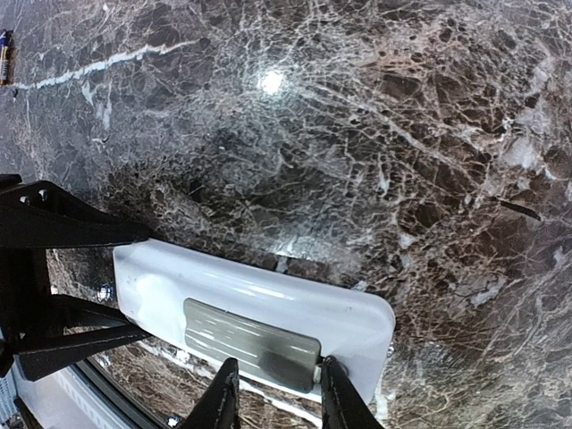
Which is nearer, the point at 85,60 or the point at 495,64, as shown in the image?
the point at 495,64

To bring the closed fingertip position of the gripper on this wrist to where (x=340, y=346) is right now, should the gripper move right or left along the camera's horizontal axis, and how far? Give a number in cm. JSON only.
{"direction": "right", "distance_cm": 2.1}

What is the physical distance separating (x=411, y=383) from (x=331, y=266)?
63 mm

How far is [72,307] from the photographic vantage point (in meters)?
0.150

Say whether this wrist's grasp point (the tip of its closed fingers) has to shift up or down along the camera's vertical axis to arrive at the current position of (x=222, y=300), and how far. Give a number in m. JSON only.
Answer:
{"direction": "up", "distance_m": 0.020}

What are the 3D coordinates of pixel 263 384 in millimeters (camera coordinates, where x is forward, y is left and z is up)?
(136, 7, -84)

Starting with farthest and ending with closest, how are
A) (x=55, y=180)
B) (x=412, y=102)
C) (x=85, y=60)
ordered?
1. (x=55, y=180)
2. (x=85, y=60)
3. (x=412, y=102)

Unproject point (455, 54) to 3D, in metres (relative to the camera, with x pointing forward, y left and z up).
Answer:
(0.081, -0.060, 0.054)

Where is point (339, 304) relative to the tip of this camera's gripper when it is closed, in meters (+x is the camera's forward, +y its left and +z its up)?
(0.003, -0.020, 0.023)

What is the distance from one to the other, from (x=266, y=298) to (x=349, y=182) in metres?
0.049

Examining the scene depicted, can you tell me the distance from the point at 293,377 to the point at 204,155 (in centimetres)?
9.5

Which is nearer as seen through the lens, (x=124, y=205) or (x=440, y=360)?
(x=440, y=360)

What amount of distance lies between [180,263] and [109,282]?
8.6 centimetres

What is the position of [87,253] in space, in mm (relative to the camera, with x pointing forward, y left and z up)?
(177, 127, -25)

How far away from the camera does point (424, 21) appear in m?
0.083

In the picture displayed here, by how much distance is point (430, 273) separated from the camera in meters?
0.098

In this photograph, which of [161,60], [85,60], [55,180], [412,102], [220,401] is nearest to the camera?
[220,401]

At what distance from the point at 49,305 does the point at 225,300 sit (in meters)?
0.128

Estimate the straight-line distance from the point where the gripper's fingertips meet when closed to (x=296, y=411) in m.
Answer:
0.060

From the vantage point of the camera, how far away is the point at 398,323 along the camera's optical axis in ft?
0.345

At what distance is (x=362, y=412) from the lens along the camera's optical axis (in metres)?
0.061

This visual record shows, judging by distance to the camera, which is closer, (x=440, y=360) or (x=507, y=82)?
(x=507, y=82)

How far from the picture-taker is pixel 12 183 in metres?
0.124

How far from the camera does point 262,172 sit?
0.382 ft

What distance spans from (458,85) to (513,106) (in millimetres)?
21

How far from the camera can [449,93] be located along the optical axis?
0.085 meters

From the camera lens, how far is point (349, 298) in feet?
0.321
